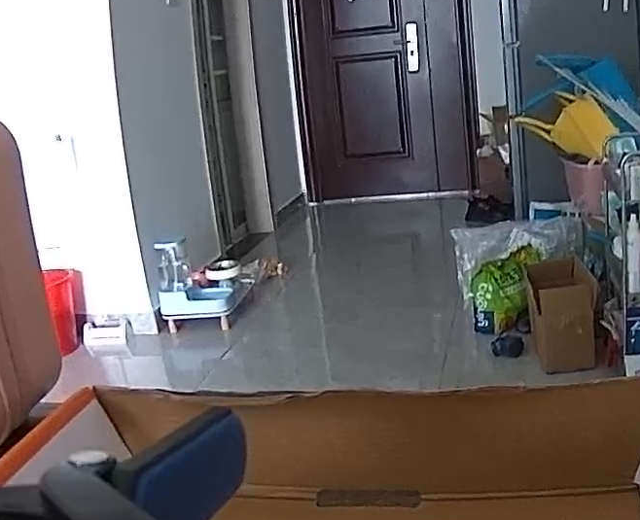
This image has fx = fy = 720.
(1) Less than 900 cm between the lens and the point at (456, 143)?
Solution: yes
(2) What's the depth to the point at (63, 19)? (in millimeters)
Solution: ~2604 mm
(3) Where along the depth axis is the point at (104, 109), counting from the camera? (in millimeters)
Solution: ~2675 mm
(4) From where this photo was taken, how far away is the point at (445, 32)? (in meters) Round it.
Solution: ~4.37 m
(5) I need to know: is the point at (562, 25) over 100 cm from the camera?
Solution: yes
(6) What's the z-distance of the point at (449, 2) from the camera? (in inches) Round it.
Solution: ~170 in
